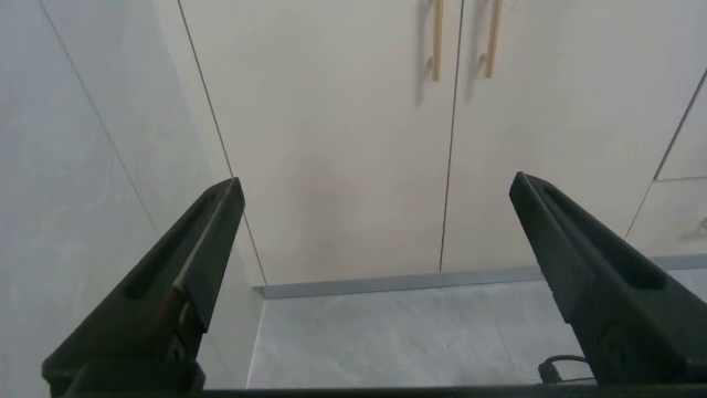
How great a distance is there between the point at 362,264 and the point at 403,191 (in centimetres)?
18.0

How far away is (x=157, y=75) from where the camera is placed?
440 millimetres

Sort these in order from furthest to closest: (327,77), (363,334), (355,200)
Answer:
(363,334) > (355,200) > (327,77)

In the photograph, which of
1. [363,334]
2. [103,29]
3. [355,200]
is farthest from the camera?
[363,334]

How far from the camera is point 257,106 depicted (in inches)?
20.45

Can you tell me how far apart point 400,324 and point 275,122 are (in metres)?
0.480

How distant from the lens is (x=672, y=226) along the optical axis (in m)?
0.708

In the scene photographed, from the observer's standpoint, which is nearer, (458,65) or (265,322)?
(458,65)

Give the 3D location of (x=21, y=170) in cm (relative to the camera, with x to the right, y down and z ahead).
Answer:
(-25.3, -2.4, 27.5)

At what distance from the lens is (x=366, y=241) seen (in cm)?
67.7

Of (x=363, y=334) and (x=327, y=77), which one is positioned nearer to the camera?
(x=327, y=77)

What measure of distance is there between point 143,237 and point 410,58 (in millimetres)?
402

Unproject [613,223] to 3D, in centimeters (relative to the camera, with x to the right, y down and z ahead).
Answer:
(50.6, 4.3, 69.7)

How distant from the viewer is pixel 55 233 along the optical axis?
0.299 meters

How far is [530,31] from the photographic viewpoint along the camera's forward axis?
0.482 metres

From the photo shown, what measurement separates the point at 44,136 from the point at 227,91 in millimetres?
246

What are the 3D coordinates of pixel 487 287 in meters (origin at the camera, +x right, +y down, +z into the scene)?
(0.300, 0.191, 0.804)

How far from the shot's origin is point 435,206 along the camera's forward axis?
0.642 m

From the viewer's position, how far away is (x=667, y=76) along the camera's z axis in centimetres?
53.0

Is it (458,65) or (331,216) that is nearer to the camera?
(458,65)

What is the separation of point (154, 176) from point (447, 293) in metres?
0.621

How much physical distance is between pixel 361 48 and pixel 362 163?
17.4 cm

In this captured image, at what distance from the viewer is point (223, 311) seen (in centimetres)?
61.3
